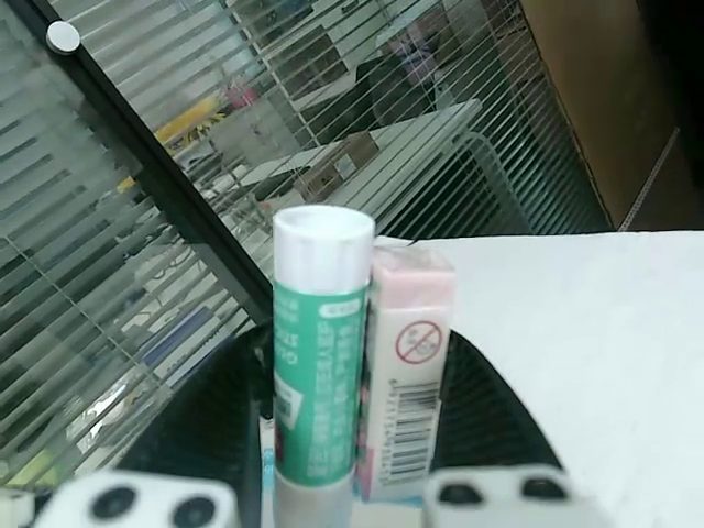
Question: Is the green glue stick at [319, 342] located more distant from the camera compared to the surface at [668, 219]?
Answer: Nope

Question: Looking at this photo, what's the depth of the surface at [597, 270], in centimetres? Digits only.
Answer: 42.2

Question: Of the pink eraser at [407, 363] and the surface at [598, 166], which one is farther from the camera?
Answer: surface at [598, 166]

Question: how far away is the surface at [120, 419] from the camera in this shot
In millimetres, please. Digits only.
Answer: 620

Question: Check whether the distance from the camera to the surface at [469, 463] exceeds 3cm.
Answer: Yep

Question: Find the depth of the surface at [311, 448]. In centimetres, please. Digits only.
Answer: 11.7

